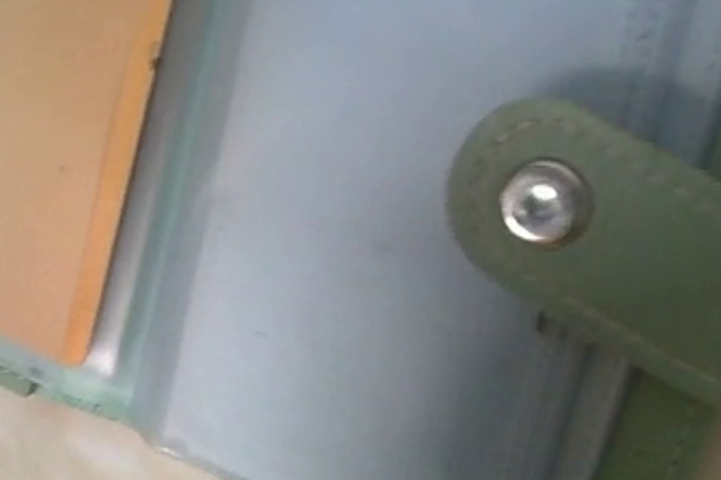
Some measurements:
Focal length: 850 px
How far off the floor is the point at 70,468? 0.000 m
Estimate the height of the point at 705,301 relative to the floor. 0.015 m
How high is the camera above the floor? 0.111 m
